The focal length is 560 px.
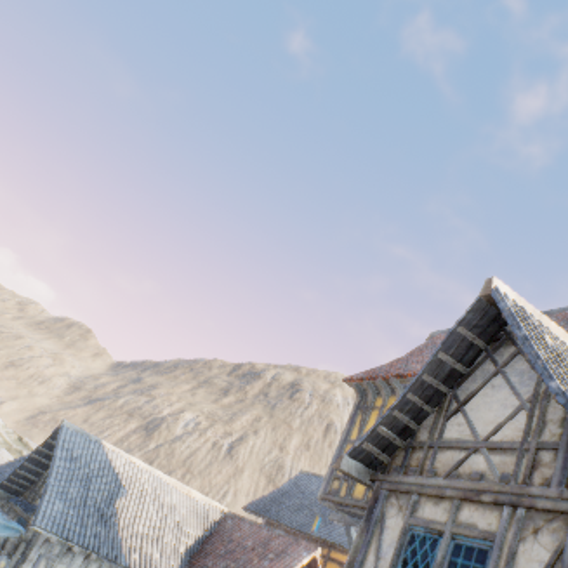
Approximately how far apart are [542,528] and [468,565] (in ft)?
3.54

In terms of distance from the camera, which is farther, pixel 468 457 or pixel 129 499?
pixel 129 499

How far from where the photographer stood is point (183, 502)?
67.8 feet

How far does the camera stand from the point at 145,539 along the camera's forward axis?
18.3 metres

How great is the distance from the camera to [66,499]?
55.3 feet

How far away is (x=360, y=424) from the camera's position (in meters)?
13.3

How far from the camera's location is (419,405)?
8.77 metres

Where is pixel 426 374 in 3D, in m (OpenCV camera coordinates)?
(2.23, 1.45, 8.62)

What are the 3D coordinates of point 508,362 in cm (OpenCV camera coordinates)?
(325, 117, 800)

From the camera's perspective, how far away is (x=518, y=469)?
6.71 meters

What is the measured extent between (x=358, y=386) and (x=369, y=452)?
4.90 metres

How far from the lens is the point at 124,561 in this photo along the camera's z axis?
16982 millimetres

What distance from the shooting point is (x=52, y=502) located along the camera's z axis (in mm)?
16396

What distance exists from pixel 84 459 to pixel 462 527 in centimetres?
1489

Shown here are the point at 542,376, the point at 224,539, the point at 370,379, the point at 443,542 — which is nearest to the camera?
the point at 542,376

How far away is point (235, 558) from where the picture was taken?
18615 millimetres

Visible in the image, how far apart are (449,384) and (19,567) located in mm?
14062

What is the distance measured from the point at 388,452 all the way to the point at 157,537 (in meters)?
12.9

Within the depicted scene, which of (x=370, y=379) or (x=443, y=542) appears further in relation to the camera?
(x=370, y=379)

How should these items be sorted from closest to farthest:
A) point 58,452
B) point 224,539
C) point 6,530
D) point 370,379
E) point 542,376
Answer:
point 542,376 < point 370,379 < point 6,530 < point 58,452 < point 224,539

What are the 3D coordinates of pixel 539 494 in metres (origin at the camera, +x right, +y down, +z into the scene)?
(2.91, 2.42, 6.22)

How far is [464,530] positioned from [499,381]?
2201 mm

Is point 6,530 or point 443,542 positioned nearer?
point 443,542
